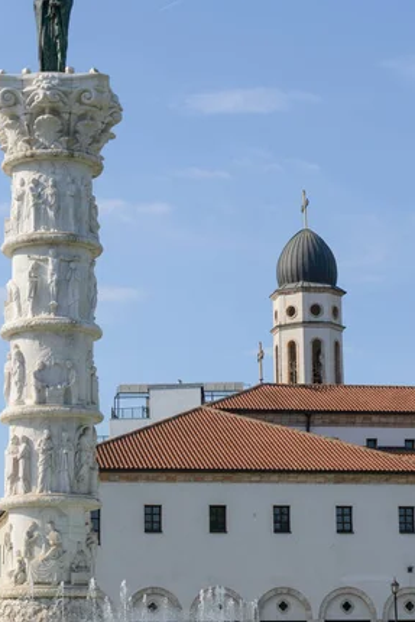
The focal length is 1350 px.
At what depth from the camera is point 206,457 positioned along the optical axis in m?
49.5

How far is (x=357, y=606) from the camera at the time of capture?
48510 millimetres

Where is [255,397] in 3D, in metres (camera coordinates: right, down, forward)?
(2.10, 3.78, 59.28)

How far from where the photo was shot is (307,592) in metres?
48.1

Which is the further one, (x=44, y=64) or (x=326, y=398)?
(x=326, y=398)

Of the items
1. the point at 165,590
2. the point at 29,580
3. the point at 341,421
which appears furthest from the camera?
the point at 341,421

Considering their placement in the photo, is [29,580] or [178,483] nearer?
[29,580]

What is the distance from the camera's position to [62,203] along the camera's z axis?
30.7 m

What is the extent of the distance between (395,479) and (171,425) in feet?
28.9

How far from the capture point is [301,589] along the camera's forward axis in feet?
158

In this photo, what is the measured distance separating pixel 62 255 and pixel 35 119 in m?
3.24

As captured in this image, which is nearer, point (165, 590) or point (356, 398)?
point (165, 590)

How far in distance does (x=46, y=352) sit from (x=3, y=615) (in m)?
5.82

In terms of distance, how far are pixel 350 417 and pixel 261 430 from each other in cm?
757

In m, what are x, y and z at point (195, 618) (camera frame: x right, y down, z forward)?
(-0.40, 10.70, 46.72)

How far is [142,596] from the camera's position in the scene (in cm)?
4699

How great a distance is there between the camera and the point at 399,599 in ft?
161

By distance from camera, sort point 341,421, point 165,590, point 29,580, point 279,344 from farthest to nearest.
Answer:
1. point 279,344
2. point 341,421
3. point 165,590
4. point 29,580

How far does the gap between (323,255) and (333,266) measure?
94 cm

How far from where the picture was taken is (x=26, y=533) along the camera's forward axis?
29.2 meters

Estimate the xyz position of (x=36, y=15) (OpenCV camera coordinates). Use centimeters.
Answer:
(-413, -714, 3278)

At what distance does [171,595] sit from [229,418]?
900 cm

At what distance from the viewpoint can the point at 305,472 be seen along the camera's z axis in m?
49.5
